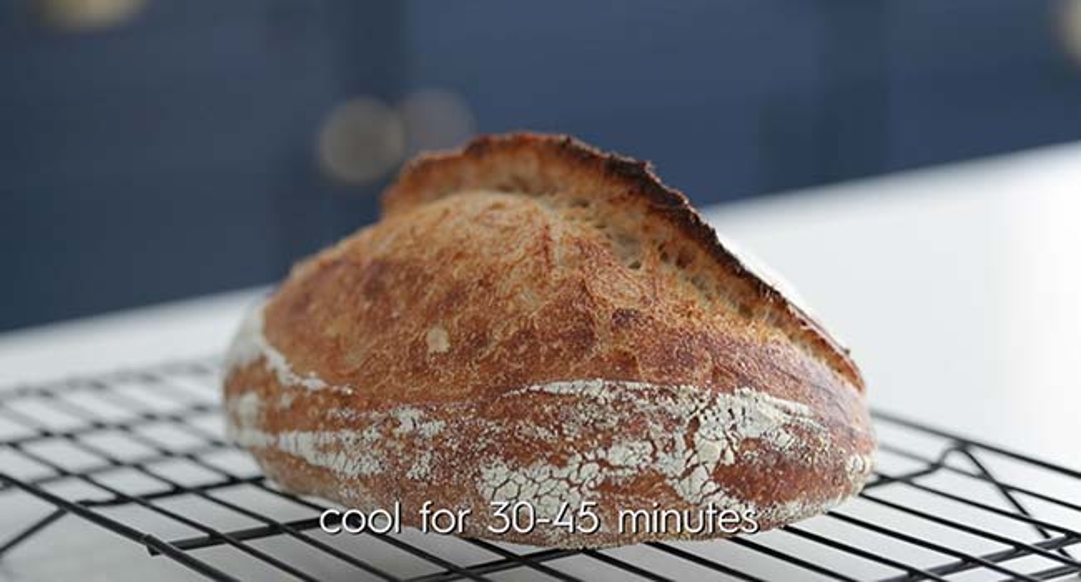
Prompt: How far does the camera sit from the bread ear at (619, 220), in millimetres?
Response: 965 mm

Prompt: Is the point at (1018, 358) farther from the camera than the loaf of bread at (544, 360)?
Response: yes

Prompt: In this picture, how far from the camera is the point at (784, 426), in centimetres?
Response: 90.8 cm

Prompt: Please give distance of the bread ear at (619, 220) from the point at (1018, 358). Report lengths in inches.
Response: 13.8 in

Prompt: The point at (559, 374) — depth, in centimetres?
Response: 90.1 cm

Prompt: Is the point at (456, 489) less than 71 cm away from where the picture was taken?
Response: no

